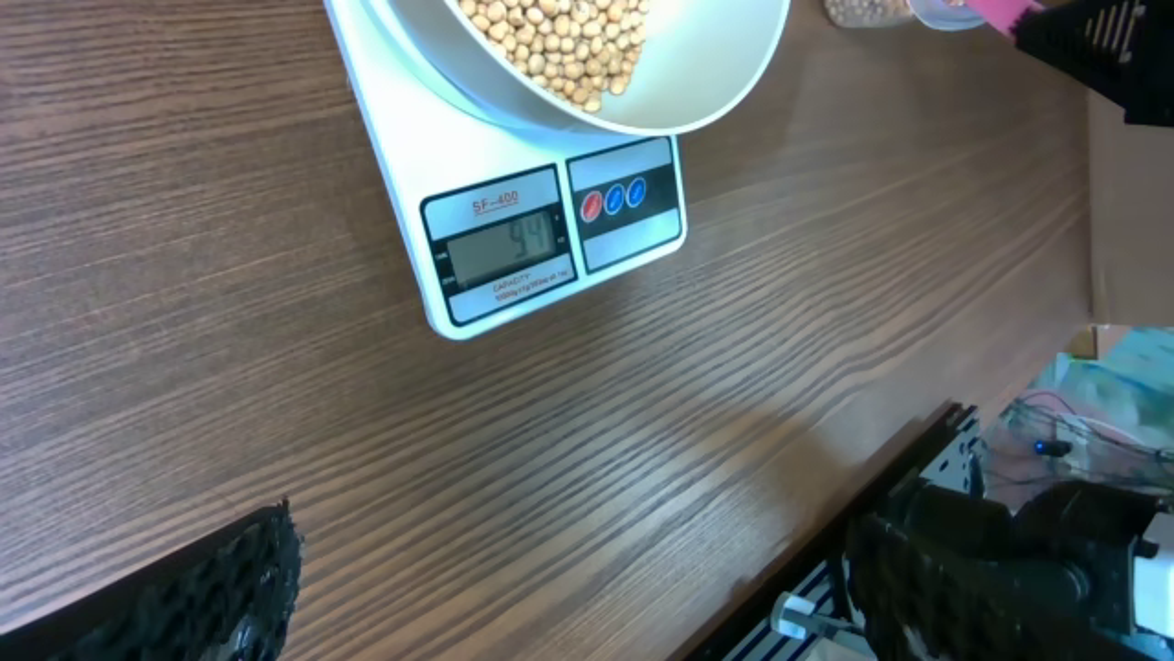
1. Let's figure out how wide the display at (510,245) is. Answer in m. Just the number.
0.020
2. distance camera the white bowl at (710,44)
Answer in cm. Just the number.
24.2
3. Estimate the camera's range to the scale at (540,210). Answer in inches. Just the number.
10.5
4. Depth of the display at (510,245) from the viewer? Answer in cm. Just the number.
26.1
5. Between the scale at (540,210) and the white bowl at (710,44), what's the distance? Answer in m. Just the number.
0.098
